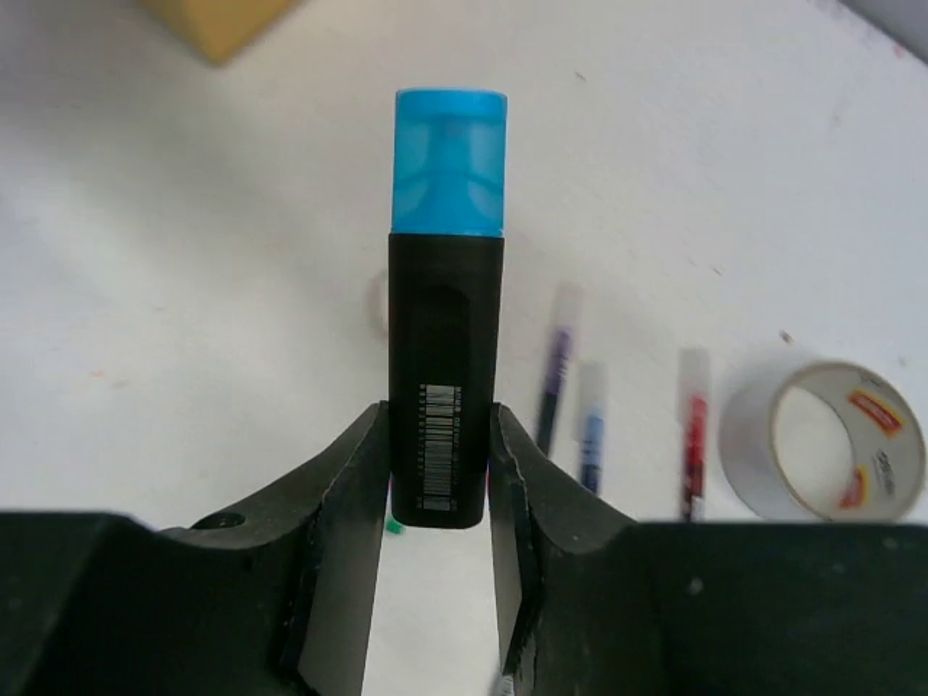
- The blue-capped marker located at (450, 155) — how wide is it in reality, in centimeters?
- 2.6 cm
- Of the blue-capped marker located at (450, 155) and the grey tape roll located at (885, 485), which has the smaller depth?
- the blue-capped marker
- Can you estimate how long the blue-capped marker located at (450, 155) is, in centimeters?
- 10.3 cm
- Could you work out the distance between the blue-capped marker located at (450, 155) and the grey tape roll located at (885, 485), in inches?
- 11.4 in
